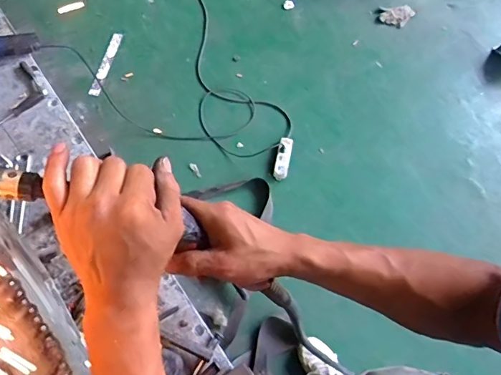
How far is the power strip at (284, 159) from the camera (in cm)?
165.3
